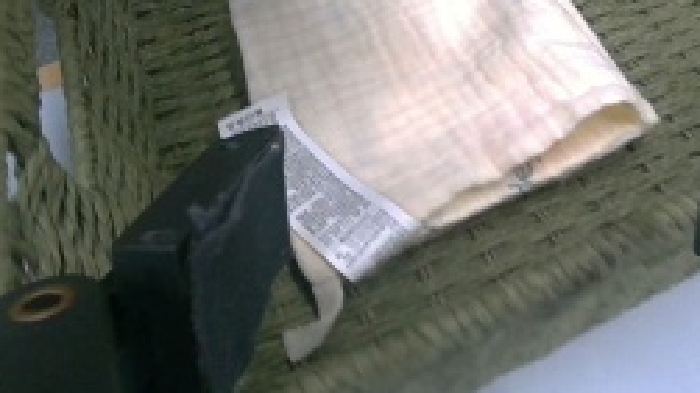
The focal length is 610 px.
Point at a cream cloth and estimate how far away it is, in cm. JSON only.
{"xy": [425, 45], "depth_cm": 26.1}
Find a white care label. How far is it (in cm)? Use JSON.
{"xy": [355, 227], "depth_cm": 22.0}
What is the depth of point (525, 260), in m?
0.234
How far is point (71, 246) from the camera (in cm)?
15.4
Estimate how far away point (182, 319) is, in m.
0.066
